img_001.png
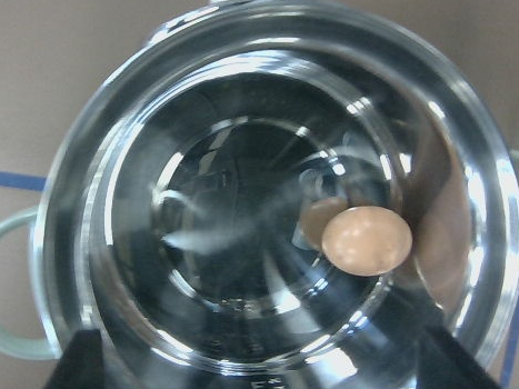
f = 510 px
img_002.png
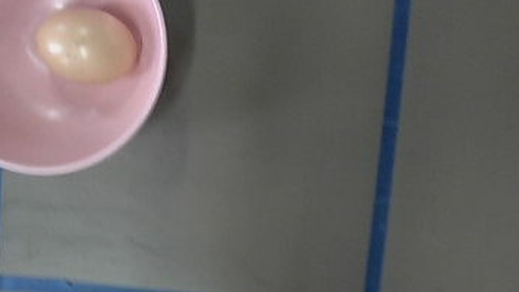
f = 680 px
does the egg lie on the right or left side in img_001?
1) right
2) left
1) right
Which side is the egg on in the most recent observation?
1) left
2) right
1) left
